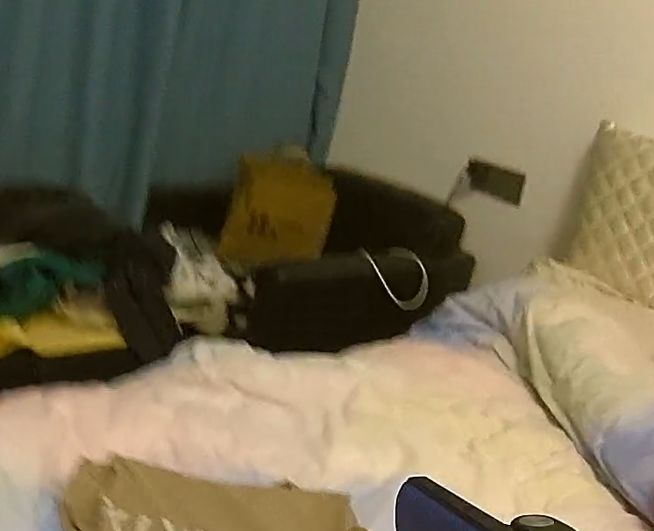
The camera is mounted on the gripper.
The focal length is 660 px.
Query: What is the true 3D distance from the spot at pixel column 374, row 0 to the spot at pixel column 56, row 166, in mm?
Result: 1126 mm
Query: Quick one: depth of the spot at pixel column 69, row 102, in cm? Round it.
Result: 160 cm
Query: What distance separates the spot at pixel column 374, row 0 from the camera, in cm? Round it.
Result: 199 cm
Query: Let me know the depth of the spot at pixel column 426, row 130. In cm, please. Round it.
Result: 189 cm
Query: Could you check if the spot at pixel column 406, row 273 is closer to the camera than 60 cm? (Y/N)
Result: N
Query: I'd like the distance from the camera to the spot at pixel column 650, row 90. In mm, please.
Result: 1420 mm
